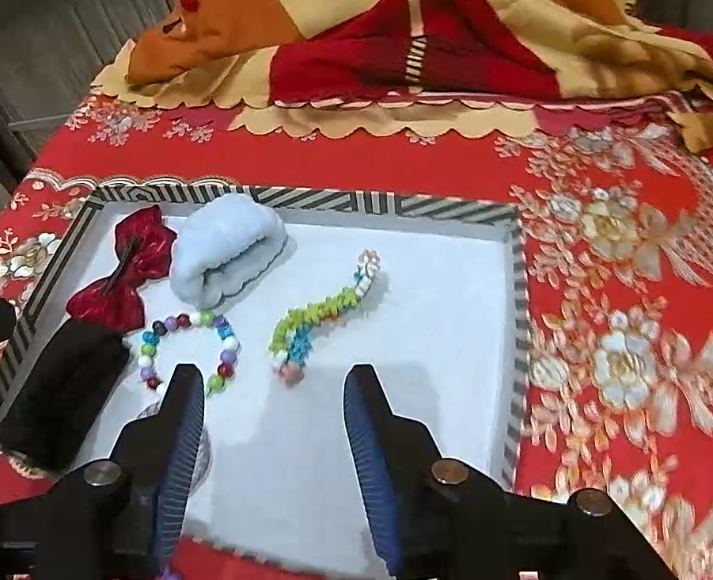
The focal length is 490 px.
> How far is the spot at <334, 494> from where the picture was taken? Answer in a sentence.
That's 0.251 metres.
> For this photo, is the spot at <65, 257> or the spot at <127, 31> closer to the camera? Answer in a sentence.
The spot at <65, 257> is closest.
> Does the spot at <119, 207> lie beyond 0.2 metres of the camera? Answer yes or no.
Yes
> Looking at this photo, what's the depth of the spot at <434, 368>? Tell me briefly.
0.285 metres or so.
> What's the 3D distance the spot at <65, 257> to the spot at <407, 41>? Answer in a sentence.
That's roughly 0.371 metres.
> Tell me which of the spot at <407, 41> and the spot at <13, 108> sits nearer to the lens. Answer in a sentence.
That would be the spot at <407, 41>.
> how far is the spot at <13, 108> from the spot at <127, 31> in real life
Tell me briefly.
approx 0.465 metres
